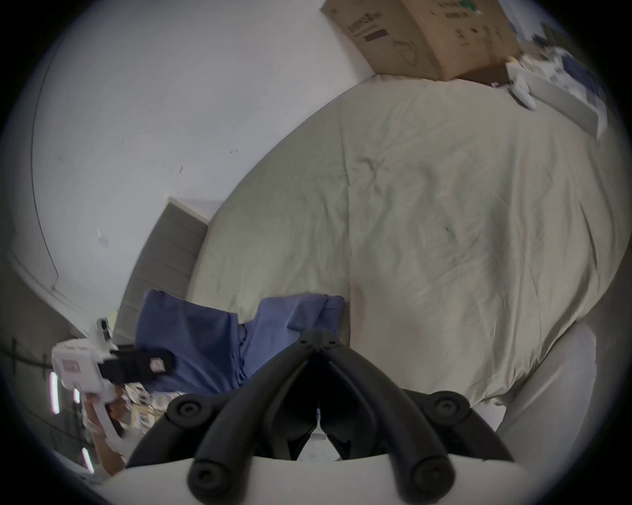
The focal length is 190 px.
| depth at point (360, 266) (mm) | 247 |
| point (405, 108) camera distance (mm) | 344 |
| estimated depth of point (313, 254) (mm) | 317 |
